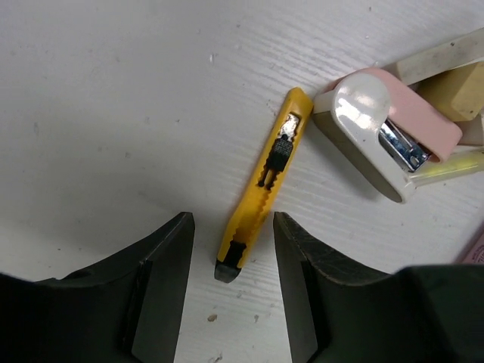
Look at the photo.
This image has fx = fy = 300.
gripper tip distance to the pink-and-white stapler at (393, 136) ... 8.4 centimeters.
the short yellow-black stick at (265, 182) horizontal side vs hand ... Right.
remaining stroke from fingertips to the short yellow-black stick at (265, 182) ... 1.4 centimeters.
